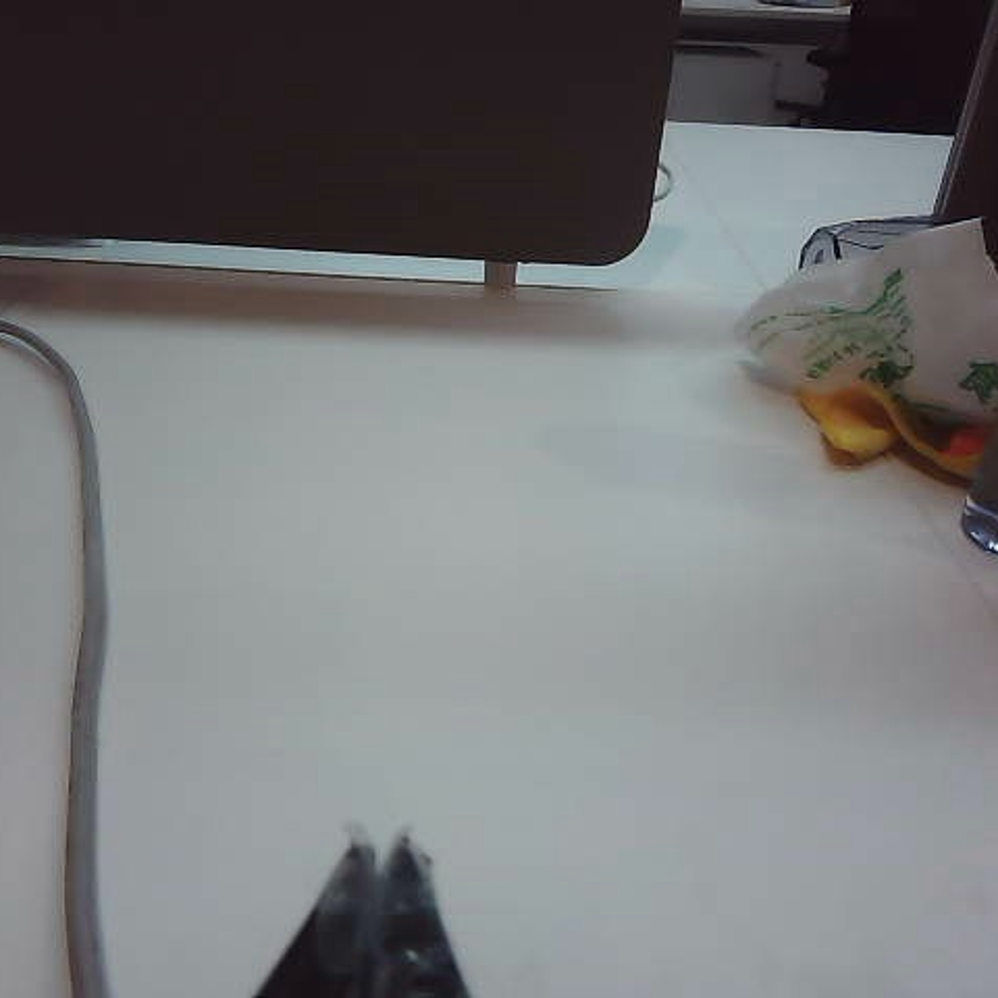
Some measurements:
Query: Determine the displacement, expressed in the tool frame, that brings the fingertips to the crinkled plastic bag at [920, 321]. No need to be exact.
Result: 22 centimeters to the right, 9 centimeters down, 38 centimeters forward.
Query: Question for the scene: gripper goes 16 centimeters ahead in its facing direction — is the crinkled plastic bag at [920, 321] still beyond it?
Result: Yes.
